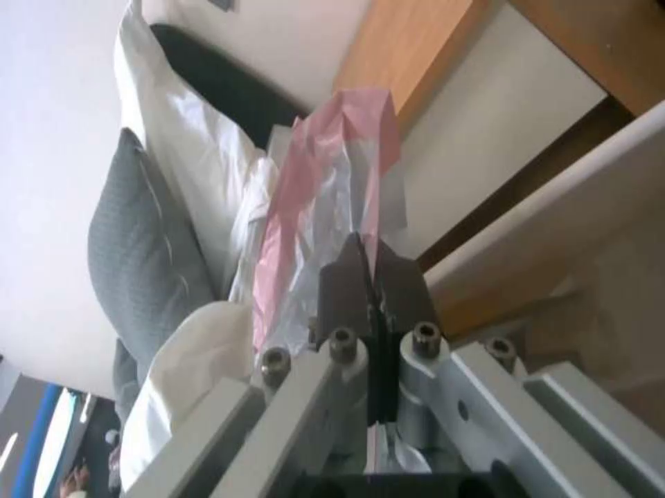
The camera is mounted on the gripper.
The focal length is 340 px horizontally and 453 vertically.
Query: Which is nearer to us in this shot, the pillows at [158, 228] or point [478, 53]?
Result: point [478, 53]
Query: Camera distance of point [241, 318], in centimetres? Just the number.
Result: 47.3
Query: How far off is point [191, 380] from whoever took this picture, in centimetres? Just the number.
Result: 38.8
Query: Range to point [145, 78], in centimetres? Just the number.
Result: 66.6
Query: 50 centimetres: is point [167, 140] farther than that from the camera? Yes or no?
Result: Yes.
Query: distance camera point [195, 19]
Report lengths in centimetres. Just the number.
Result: 69.2
